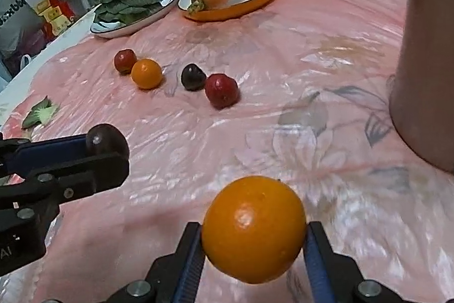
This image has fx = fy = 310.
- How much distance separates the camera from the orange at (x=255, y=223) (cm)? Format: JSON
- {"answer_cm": 10.0}
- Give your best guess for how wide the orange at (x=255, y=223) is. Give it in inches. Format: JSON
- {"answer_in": 1.4}
